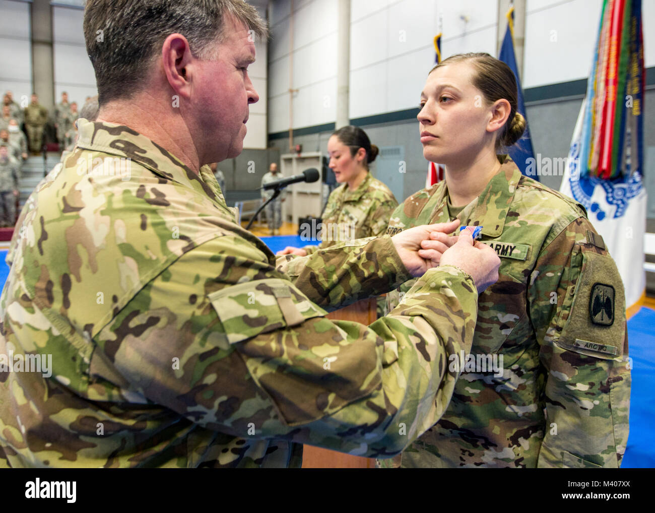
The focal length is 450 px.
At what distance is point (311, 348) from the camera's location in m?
0.66

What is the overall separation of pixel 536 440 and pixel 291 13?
1357 cm

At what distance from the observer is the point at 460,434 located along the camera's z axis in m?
1.41

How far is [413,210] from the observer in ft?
5.58

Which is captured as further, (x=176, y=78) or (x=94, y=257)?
(x=176, y=78)

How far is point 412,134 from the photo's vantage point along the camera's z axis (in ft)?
28.2

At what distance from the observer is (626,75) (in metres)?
3.14

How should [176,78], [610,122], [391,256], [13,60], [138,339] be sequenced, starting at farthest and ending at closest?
[13,60] > [610,122] > [391,256] > [176,78] > [138,339]

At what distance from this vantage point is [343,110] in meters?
10.5

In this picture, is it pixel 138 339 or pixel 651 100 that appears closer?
pixel 138 339

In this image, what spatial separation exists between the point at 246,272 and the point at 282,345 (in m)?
0.12

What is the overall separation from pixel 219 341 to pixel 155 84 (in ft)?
1.60

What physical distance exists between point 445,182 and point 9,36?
14313mm

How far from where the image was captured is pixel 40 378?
0.69 meters

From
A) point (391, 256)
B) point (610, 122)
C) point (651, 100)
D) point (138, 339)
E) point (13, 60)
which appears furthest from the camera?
point (13, 60)

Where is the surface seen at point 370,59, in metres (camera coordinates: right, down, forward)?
(0.91, -4.20, 9.66)

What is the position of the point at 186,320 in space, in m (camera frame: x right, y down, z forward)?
(-0.19, 0.09, 0.62)

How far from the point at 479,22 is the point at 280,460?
7.41 m

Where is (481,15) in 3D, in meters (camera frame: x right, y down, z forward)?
(2.27, -3.55, 6.69)

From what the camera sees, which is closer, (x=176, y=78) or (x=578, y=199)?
(x=176, y=78)

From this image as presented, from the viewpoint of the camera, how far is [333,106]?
36.8ft

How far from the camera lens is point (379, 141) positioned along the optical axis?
953cm

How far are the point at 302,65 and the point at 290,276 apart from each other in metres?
12.3
